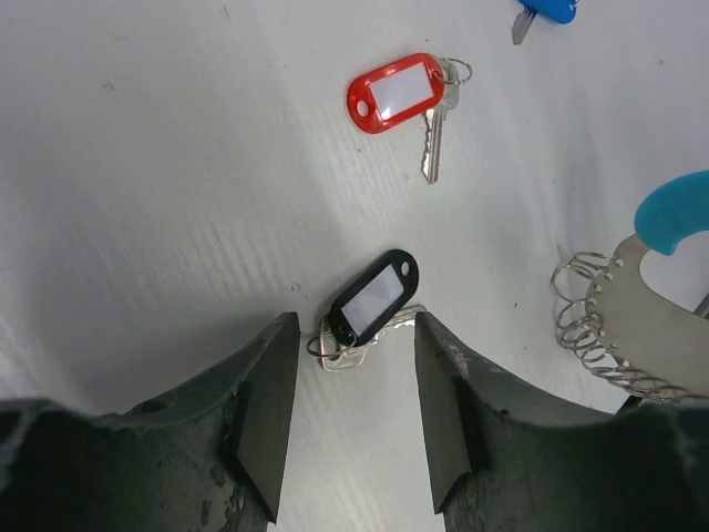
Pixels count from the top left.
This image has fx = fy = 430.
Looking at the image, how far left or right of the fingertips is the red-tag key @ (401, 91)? Right 19 millimeters
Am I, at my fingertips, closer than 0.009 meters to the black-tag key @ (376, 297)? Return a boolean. False
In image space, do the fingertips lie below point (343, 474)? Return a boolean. False
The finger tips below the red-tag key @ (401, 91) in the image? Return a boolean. True
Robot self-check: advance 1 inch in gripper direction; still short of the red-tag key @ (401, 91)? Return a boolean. True
